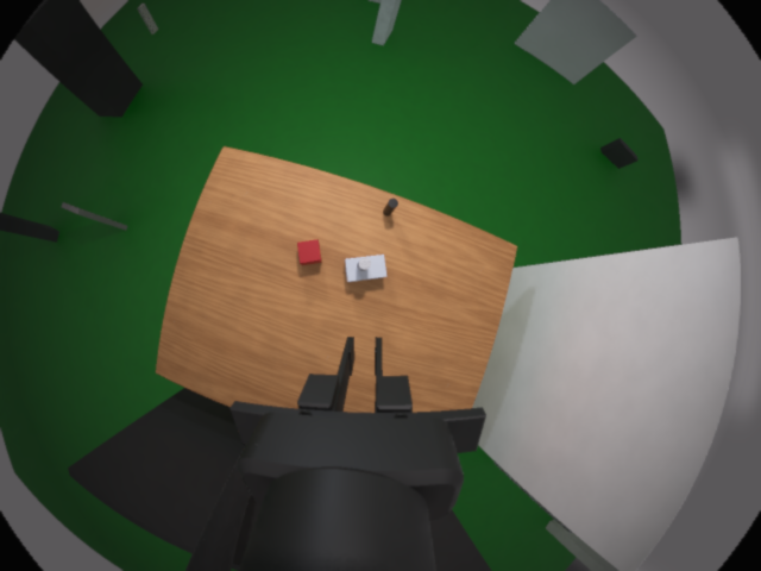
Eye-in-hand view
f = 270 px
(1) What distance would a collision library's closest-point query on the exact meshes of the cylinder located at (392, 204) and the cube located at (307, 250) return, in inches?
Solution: 6.1 inches.
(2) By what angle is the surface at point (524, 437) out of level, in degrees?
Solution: 90 deg.
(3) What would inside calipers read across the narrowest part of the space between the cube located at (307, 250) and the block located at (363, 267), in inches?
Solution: 1.9 inches.
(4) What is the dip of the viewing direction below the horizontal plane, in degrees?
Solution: 80 deg.
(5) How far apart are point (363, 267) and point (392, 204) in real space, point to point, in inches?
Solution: 5.7 inches.
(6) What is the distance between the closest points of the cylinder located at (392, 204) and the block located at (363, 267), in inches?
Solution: 3.7 inches.
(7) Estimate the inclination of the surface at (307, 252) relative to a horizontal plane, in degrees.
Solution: 0 deg.
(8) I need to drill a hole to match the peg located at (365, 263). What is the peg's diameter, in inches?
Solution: 0.9 inches.
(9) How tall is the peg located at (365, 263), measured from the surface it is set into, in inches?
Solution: 1.8 inches.
